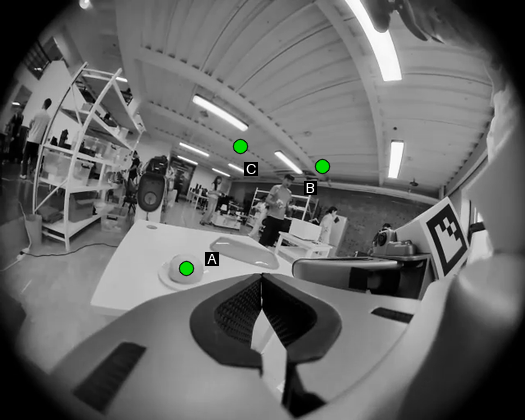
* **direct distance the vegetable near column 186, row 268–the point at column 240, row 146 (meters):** 4.58
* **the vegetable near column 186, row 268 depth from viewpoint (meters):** 0.29
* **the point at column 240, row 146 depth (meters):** 4.11
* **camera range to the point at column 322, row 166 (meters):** 3.66
